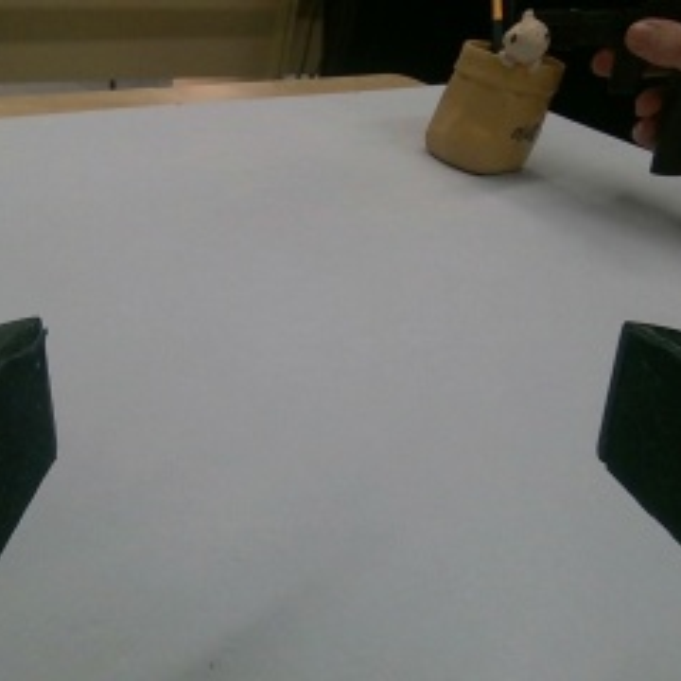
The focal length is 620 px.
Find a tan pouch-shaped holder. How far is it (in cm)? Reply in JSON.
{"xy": [483, 131], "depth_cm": 42.8}
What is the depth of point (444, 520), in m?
0.188
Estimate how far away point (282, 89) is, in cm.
60.6
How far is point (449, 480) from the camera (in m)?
0.202
